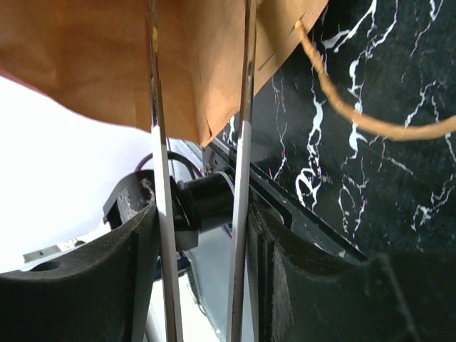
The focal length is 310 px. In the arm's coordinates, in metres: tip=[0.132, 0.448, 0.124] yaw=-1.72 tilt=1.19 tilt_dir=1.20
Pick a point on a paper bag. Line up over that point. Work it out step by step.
Paper bag: pixel (68, 44)
Where the gripper would land: (367, 160)
Error right in the picture ≈ -0.186 m
Error up in the picture ≈ 0.033 m
Picture right, in the arm's axes = (cos(yaw), sin(yaw)) = (cos(-1.72), sin(-1.72)) = (-0.149, -0.989)
Picture up, in the arm's axes = (-sin(yaw), cos(yaw)) = (0.989, -0.149)
Move = error right * picture right + error up * picture up = -0.186 * (-0.149, -0.989) + 0.033 * (0.989, -0.149) = (0.060, 0.179) m
New position = tip + move = (0.132, 0.448) + (0.060, 0.179) = (0.192, 0.627) m
Length of the move = sqrt(0.060^2 + 0.179^2) = 0.189 m
Lined up to begin with (within 0.02 m)? 0.189 >= 0.02, so no
